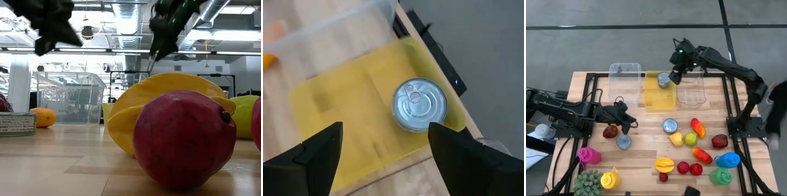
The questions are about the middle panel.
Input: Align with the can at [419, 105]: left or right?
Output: Right
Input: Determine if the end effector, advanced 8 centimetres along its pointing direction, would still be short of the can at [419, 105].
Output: Yes
